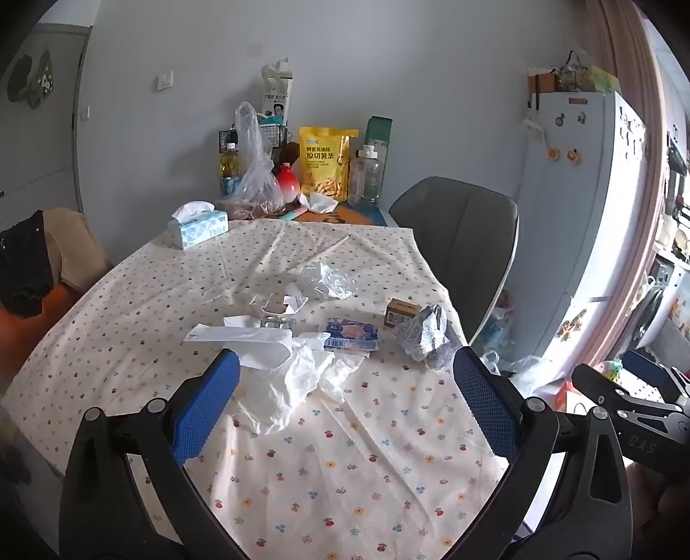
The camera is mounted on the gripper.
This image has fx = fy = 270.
- Assess if the spot at (127,251) is at a larger distance from the camera than the spot at (431,219). True or false?
- true
- Need depth of the spot at (495,364) from the camera. (in inches)
- about 36.2 inches
- how far away is the spot at (523,194) from the camera in this shot
(in inches)
- about 41.3 inches
